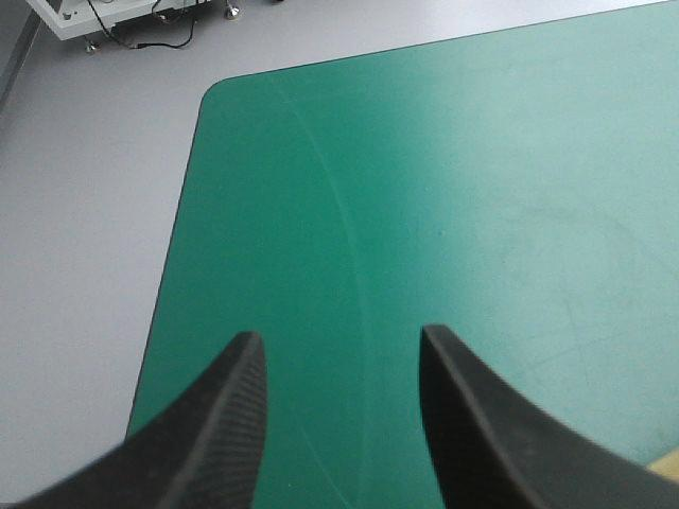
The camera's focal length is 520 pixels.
How far away from the viewer does the spot at pixel (187, 193) sit? Report lengths in centimeters. No need to be exact. Number only.
55
How far away from the viewer does the spot at pixel (245, 406) sit? Report lengths in centimeters. No need to be exact. Number only.
10
How far away from the viewer does the spot at pixel (500, 471) sit? Report lengths in centimeters. No need to be exact. Number only.
7
